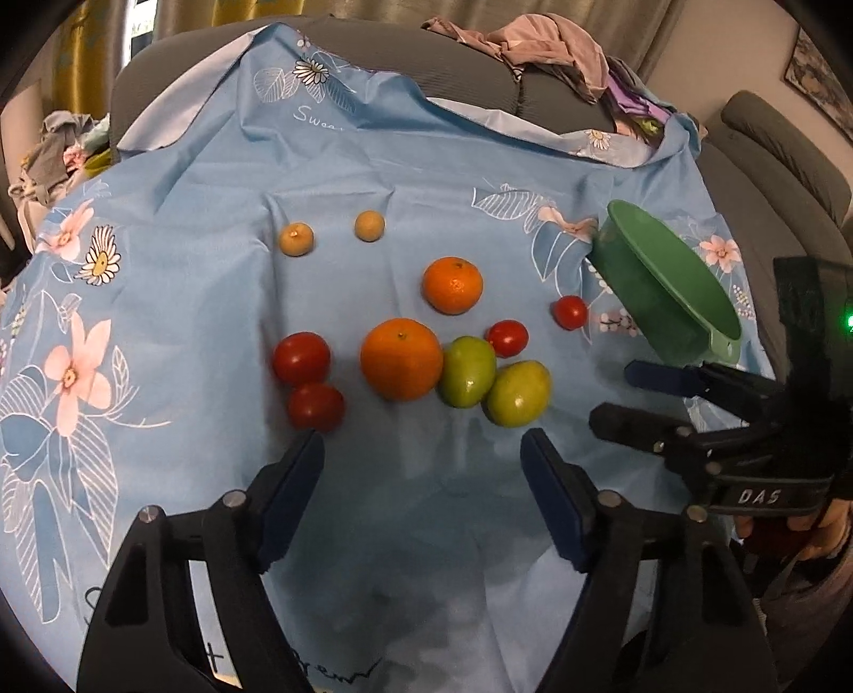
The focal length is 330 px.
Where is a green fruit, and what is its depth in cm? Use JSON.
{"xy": [520, 395], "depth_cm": 17.5}
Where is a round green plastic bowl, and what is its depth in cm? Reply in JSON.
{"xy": [680, 306], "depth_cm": 20.3}
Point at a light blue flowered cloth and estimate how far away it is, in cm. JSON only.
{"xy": [421, 573], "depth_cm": 10.7}
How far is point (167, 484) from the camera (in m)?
0.117
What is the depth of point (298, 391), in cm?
15.2
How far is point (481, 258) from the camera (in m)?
0.282
